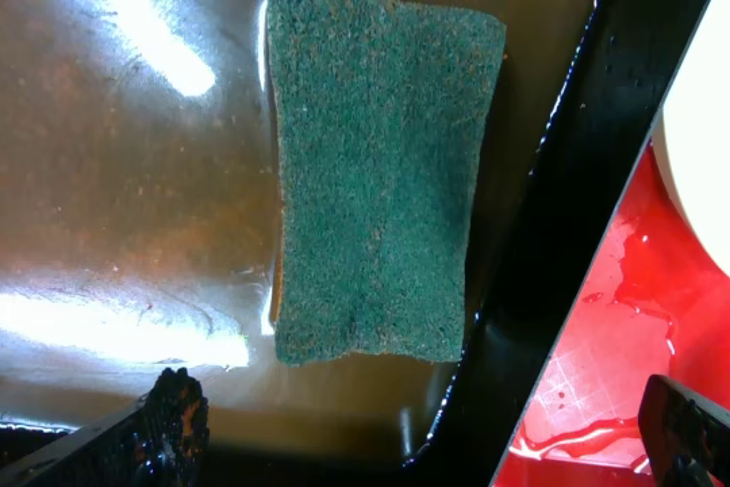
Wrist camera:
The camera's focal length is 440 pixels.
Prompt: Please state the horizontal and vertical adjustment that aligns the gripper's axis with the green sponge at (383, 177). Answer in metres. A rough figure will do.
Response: It's 0.01 metres left and 0.03 metres up.

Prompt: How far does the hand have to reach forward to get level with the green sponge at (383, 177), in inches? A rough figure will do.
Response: About 2 inches along the axis.

